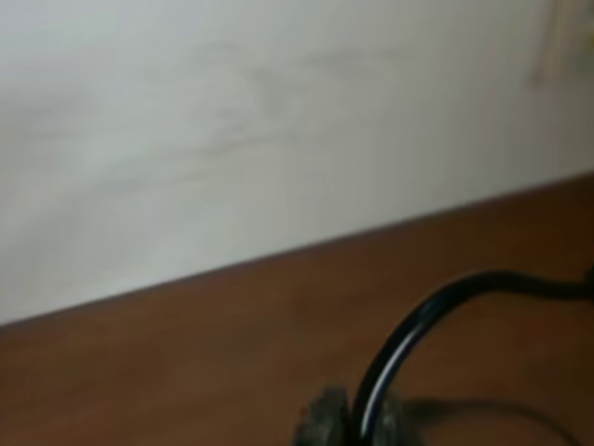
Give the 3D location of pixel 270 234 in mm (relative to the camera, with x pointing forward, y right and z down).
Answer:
(516, -20, 9)

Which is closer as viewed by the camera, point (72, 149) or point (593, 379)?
point (72, 149)

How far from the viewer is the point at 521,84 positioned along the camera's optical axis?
447 millimetres

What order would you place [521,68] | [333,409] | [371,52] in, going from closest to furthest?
1. [333,409]
2. [371,52]
3. [521,68]

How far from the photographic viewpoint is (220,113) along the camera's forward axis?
0.41 m

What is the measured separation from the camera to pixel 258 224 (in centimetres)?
50.3

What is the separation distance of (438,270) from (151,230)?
22.4 centimetres

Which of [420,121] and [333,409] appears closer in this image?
[333,409]

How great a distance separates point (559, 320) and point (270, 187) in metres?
0.24

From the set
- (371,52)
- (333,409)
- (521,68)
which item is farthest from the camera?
(521,68)

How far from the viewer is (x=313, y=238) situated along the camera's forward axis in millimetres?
536

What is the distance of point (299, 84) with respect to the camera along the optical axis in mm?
400

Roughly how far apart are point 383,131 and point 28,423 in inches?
12.53

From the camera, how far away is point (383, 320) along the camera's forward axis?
495 millimetres

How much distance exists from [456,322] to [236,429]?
0.583 feet

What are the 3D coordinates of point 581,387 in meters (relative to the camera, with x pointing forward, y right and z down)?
(0.449, 0.204, 0.118)

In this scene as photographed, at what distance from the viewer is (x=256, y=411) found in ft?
1.52

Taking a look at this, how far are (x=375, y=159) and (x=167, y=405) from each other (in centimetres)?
22.9

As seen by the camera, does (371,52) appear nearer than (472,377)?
Yes

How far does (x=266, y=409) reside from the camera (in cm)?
46.2

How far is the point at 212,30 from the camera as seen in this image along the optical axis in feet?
1.17

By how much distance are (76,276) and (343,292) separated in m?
0.20

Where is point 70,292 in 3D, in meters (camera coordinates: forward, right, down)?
(0.514, -0.171, 0.052)
